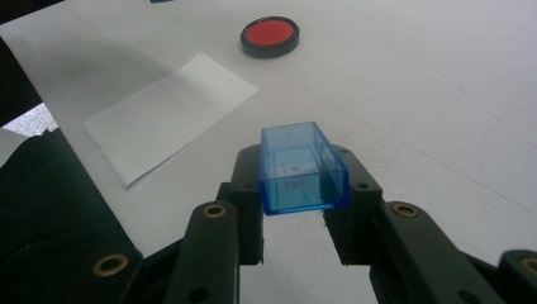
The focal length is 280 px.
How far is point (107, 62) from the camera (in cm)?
34.3
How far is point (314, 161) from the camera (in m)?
0.09
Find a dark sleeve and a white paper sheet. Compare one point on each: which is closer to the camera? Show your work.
Dark sleeve: at (44, 209), depth ≈ 23.1 cm
White paper sheet: at (171, 115), depth ≈ 27.1 cm
Comparison: 23.1 < 27.1
Answer: dark sleeve
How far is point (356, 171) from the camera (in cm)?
8.5
